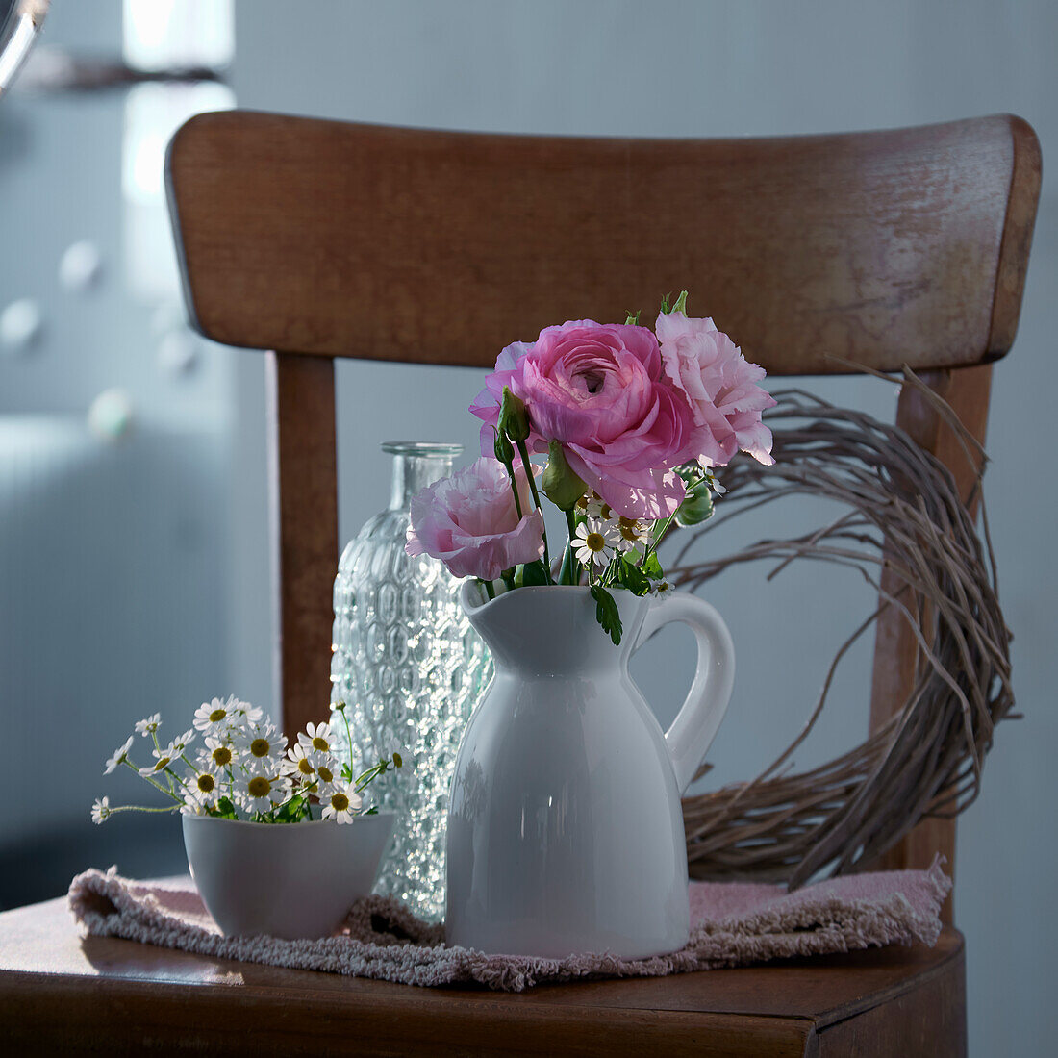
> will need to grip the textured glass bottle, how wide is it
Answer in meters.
0.071
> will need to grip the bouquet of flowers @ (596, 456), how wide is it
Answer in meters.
0.138
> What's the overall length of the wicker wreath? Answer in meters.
0.245
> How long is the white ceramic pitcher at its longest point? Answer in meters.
0.147
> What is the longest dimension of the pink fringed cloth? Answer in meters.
0.355
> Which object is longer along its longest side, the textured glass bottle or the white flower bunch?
textured glass bottle
